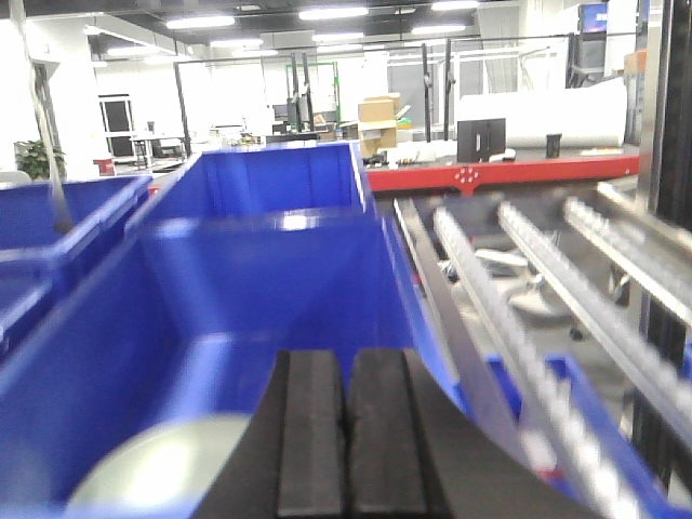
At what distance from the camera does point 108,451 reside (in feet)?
1.824

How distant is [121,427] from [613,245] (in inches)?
35.73

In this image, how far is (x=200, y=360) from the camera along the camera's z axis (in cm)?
71.6

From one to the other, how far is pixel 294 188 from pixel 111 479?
0.734m

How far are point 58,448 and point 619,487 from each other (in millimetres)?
513

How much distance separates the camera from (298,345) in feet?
2.402

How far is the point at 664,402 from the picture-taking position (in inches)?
25.12

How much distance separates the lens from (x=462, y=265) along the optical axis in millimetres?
998

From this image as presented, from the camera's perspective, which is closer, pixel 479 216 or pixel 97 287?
pixel 97 287

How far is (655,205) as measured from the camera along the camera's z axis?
1.094m

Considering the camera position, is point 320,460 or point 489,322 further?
point 489,322

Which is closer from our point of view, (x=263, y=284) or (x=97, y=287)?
(x=97, y=287)

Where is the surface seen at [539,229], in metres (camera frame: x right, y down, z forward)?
(0.465, -0.028, 1.292)

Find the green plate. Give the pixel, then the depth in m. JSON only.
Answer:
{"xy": [163, 470], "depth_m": 0.514}

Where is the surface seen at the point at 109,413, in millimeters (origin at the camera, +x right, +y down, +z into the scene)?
(-248, 182, 570)

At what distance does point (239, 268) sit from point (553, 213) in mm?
860

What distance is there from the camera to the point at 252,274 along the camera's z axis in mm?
728

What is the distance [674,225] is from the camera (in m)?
1.077

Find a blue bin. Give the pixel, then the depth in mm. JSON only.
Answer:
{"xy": [271, 271], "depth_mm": 728}
